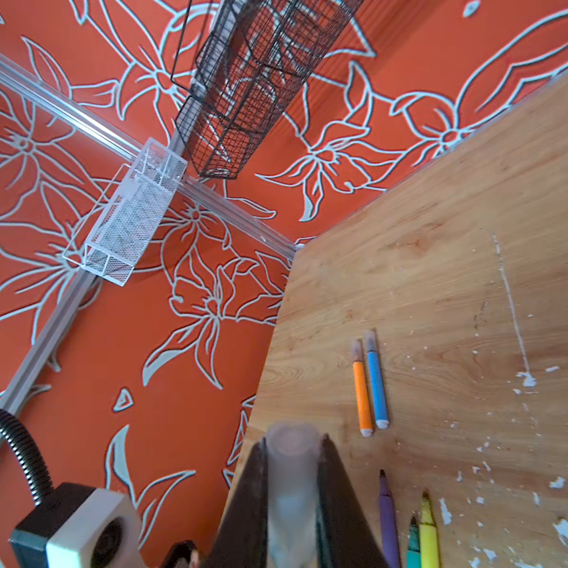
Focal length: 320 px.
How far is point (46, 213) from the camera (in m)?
0.650
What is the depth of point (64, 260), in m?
0.645
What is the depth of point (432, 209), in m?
0.505
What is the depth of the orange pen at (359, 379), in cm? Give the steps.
Real size: about 13.5 cm
Edges: (355, 340), (367, 436)
Apparent size = sqrt((367 - 355)^2 + (436 - 340)^2) = 97 px
Depth = focal length * real size / apparent size = 320 * 13.5 / 97 = 44.5 cm
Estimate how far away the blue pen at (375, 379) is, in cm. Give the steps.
Real size: about 13.4 cm
Edges: (368, 330), (383, 428)
Apparent size = sqrt((383 - 368)^2 + (428 - 330)^2) = 99 px
Depth = focal length * real size / apparent size = 320 * 13.4 / 99 = 43.3 cm
